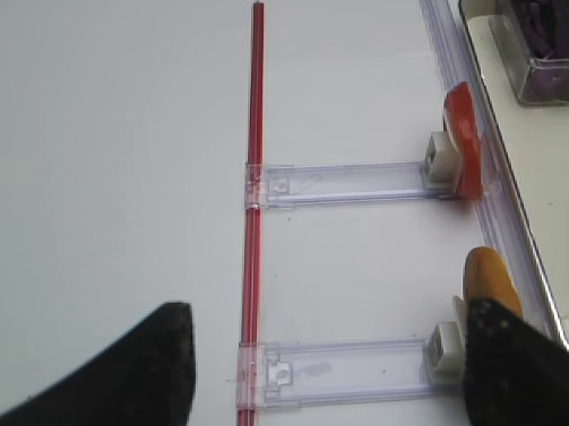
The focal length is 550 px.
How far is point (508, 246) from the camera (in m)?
0.383
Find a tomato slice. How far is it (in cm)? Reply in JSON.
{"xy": [462, 127], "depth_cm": 36.6}
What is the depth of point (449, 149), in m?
0.373
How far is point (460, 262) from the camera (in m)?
0.377
